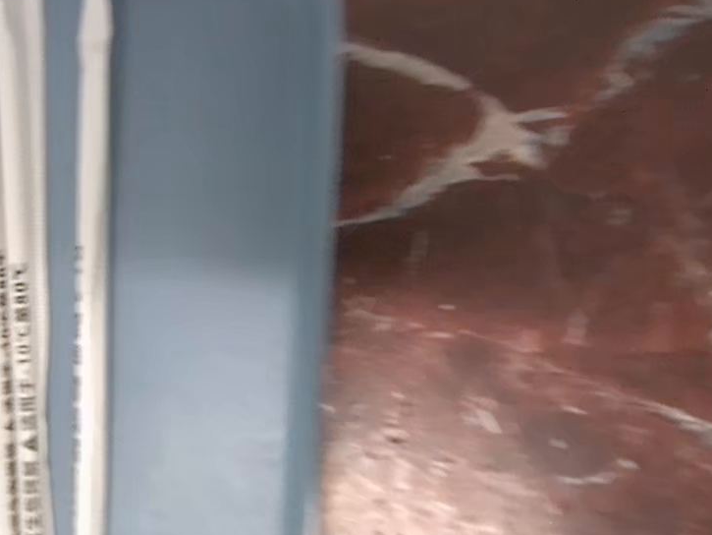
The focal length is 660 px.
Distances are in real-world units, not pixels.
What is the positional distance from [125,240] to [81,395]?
4.0cm

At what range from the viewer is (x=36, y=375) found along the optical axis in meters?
0.161

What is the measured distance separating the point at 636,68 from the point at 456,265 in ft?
0.178

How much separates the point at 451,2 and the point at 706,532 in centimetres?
12.4

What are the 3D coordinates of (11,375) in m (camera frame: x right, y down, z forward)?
(-0.090, 0.026, 0.161)

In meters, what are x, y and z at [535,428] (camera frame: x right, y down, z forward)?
(0.039, 0.034, 0.168)

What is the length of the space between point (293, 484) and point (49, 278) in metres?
0.079

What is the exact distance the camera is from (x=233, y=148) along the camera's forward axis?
156 mm

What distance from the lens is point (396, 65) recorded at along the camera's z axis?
0.504ft

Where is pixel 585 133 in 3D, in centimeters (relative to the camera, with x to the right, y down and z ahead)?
(4.8, -2.8, 15.7)

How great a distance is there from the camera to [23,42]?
14.7cm

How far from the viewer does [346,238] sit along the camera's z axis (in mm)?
160

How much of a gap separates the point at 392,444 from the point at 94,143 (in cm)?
10.0

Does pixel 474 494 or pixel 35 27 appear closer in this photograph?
pixel 35 27

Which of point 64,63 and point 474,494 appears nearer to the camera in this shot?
point 64,63

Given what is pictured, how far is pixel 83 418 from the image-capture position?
0.541 ft

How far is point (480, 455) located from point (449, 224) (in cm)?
5.2

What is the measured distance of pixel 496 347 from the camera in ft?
0.541

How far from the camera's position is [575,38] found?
0.502 ft

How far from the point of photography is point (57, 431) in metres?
0.167
